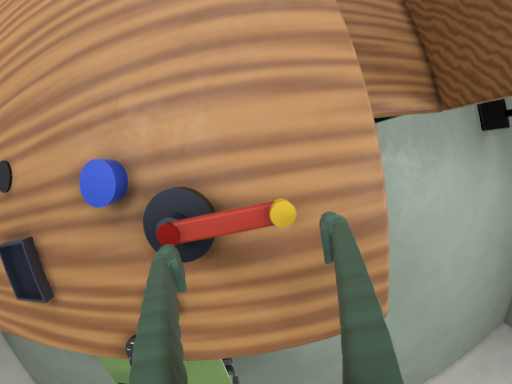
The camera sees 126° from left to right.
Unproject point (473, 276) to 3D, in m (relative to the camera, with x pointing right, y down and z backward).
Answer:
(1.782, 0.692, -1.222)

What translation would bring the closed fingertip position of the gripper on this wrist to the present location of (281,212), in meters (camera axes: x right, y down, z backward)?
(0.032, -0.035, -0.015)

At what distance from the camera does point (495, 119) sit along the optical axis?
105.7 centimetres

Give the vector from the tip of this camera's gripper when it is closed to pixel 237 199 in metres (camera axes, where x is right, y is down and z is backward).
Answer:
(-0.019, -0.046, -0.080)

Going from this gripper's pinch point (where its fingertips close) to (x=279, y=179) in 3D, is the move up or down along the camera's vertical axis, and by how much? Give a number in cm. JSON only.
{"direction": "up", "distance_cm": 7.3}

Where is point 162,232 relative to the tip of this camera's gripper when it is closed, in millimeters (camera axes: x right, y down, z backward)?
(-100, -11, -18)

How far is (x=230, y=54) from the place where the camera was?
284 millimetres

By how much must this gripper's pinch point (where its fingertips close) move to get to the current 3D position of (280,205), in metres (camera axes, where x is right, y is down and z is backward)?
(0.031, -0.042, -0.014)

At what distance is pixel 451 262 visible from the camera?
118.4 centimetres

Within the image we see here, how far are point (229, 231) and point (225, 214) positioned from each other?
0.019 metres

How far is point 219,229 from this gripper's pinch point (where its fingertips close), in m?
0.044

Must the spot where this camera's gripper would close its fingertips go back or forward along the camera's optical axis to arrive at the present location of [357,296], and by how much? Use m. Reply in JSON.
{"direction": "back", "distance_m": 0.136}

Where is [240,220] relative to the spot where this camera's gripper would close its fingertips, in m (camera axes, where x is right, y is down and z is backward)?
(-0.011, -0.025, -0.023)

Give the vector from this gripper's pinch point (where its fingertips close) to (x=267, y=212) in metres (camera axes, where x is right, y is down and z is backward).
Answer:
(0.018, -0.034, -0.024)

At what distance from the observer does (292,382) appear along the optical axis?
4.030 feet

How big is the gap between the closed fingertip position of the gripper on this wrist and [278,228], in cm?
9.4

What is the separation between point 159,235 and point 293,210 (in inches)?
5.98

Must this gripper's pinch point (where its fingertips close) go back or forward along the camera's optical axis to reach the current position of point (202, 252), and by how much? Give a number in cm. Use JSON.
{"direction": "forward", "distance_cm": 6.4}

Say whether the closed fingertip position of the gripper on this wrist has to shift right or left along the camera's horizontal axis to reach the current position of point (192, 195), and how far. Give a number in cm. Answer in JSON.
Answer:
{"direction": "left", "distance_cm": 7.4}

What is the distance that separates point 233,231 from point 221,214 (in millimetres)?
23
